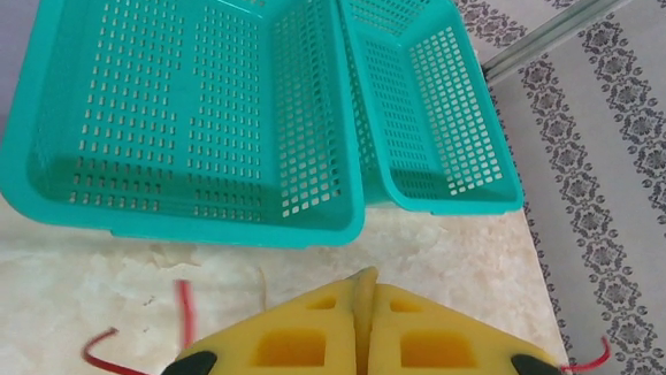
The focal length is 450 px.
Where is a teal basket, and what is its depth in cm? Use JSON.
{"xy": [180, 113], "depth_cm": 44.1}
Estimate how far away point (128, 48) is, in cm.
43.5
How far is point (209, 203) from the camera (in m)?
0.421
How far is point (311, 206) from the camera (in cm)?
42.9
